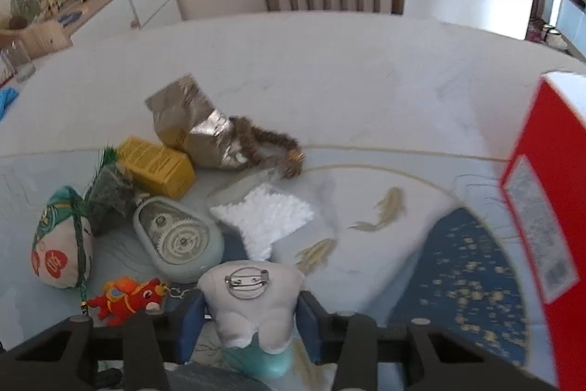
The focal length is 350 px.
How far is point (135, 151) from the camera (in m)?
0.277
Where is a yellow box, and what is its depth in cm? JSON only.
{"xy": [162, 170], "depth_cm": 25.7}
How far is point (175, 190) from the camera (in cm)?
26.5
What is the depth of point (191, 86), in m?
0.217
